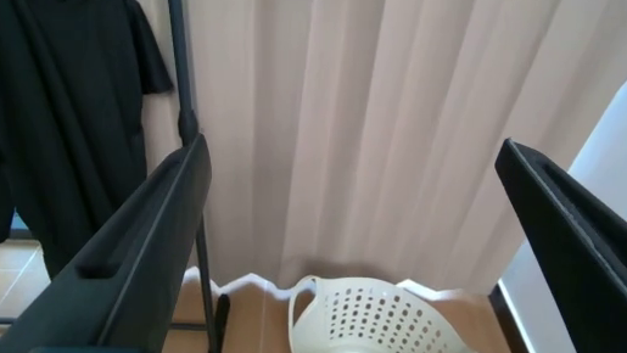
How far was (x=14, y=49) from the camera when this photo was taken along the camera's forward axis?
62.4cm

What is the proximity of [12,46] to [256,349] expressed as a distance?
96.1cm

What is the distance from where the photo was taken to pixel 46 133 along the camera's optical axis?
0.73 metres

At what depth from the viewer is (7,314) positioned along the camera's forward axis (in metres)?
1.17

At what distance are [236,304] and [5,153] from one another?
80.2cm

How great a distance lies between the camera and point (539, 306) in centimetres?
105.8

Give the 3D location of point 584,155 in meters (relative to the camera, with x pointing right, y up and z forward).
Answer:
(0.685, 0.054, 0.956)

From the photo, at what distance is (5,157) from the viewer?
68.2 centimetres

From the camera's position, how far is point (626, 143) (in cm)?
84.2

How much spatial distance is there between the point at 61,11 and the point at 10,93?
0.16 meters

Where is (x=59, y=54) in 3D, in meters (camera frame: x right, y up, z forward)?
(-0.447, 0.215, 0.685)

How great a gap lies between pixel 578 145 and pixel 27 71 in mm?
1182

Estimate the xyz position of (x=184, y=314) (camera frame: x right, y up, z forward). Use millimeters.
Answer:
(-396, -424, 1210)

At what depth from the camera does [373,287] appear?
3.694ft

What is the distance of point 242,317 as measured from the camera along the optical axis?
49.02 inches

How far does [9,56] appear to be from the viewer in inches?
24.47
